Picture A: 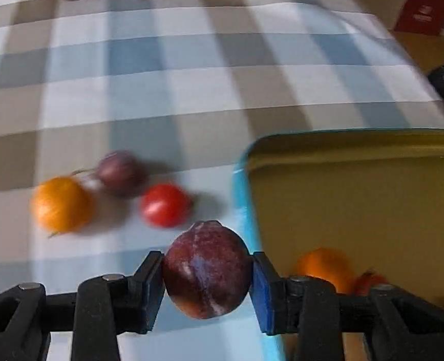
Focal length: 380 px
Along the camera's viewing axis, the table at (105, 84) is 36.7 centimeters out.
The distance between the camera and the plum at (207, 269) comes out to 13.2 centimeters.
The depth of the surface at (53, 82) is 36.0 centimeters.
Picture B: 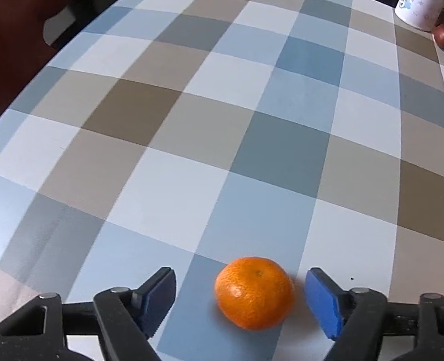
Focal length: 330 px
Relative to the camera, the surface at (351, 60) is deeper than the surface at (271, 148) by 6.9 centimeters.
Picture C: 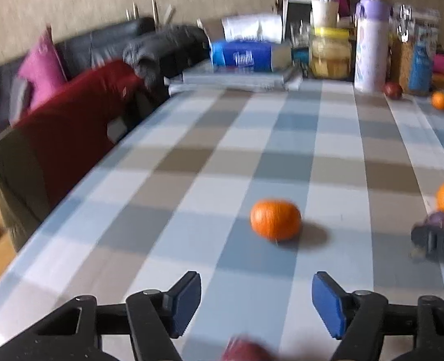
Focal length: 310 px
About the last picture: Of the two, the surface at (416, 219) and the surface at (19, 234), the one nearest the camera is the surface at (416, 219).
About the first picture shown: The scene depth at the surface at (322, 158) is 33.8 centimeters.
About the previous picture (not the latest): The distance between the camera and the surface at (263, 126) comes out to 25.8 centimeters.
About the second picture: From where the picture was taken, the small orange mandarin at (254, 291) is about 15.4 centimeters away.
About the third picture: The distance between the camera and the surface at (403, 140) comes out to 38.5 centimeters.
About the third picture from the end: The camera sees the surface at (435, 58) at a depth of 185.9 centimeters.
